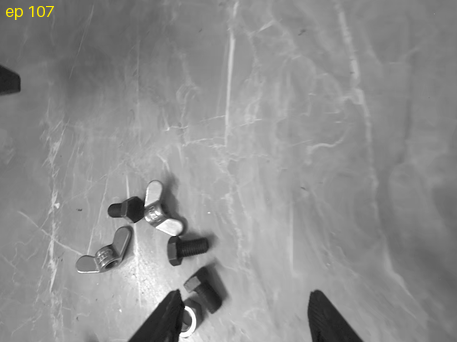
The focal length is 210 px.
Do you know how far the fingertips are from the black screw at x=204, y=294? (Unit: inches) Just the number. 3.8
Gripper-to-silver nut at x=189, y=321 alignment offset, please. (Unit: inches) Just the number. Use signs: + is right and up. [-1.8, -3.7]
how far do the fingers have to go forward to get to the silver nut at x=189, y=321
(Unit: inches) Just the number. 2.0
